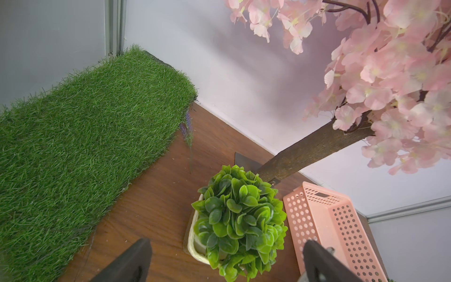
Test item: indicate whether the round leafy plant is located left or right of the gripper. Tell me briefly.
That's right.
Tell me the distance between the camera and the round leafy plant. I need it in cm. Roughly is fine. Tell me briefly.
I'd say 20 cm.
